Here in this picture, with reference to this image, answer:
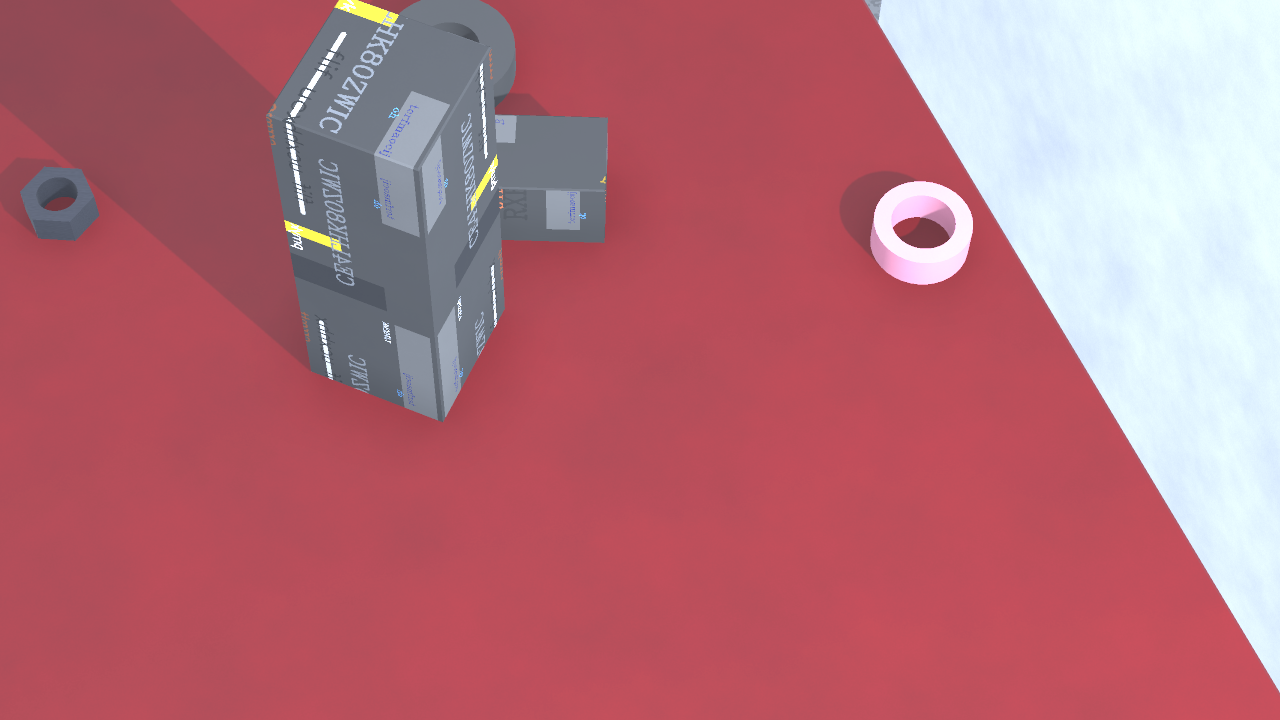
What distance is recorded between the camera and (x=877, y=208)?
126.5 cm

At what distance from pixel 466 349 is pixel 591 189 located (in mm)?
100

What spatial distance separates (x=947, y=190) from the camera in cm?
127.2

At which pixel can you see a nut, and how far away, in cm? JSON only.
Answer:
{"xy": [53, 189], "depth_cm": 127.6}

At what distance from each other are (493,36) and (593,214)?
0.417 feet

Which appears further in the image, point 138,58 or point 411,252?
point 138,58

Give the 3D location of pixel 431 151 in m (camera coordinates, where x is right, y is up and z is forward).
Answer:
(-0.086, 0.086, 1.049)

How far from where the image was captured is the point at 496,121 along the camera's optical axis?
1.256 metres

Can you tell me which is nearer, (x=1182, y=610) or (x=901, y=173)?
(x=1182, y=610)

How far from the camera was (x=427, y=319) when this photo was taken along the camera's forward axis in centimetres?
114.2

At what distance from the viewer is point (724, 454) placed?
3.978 ft

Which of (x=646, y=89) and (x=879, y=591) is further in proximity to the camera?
(x=646, y=89)

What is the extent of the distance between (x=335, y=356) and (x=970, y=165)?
1.971 ft

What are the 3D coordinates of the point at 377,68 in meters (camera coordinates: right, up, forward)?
(-0.110, 0.122, 1.069)

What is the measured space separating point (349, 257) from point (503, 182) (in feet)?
0.441

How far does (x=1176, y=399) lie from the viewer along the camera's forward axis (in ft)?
4.885

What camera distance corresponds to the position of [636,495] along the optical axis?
120.0cm

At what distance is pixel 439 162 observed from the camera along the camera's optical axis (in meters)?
1.065
